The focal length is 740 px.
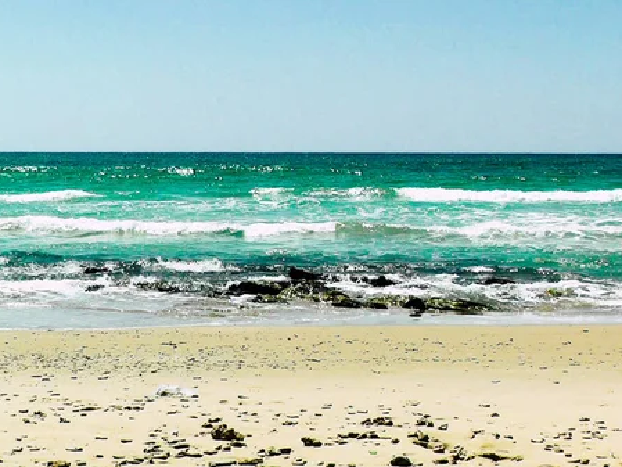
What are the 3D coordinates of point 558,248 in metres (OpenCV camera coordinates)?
(6.24, 0.38, 18.75)

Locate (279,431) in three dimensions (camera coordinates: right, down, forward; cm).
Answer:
(-22, 139, 518)

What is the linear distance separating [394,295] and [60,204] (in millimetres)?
23007

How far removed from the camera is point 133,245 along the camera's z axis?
19.9 m

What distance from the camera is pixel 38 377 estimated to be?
7.10 metres

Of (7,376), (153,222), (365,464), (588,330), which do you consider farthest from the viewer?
(153,222)

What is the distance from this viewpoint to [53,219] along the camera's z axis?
25144mm

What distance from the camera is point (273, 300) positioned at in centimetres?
1242

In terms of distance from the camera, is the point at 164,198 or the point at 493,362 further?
the point at 164,198

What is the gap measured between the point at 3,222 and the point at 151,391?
1998 centimetres

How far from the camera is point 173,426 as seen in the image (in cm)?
526

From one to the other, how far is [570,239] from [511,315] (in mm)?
10217

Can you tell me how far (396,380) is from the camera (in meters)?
7.17

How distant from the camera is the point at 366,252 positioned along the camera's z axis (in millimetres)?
18249

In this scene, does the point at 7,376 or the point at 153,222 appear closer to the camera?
the point at 7,376

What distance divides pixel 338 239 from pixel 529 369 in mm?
13605

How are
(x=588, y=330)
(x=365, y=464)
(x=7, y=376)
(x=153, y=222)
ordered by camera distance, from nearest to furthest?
(x=365, y=464), (x=7, y=376), (x=588, y=330), (x=153, y=222)

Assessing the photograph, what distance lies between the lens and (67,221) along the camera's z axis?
81.6ft

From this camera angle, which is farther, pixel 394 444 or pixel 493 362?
pixel 493 362

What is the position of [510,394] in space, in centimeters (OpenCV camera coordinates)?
(175, 141, 654)

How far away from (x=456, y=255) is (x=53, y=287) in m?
9.31

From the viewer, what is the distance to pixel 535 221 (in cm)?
2526

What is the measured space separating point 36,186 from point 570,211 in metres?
28.5
